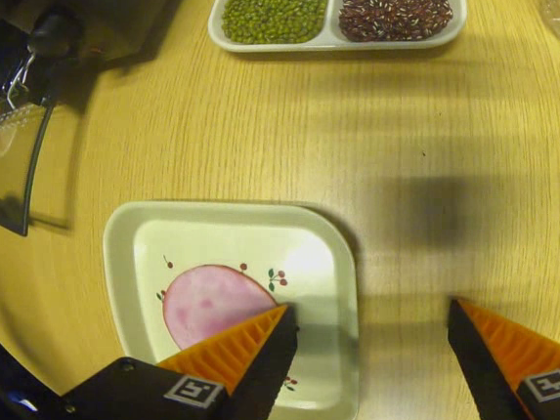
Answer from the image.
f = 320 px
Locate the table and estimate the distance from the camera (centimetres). (539, 194), 12 cm
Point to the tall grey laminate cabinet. I can't find the tall grey laminate cabinet in this picture.
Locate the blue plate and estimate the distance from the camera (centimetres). The camera can't see the blue plate from here.
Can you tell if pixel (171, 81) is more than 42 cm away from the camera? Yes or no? No.
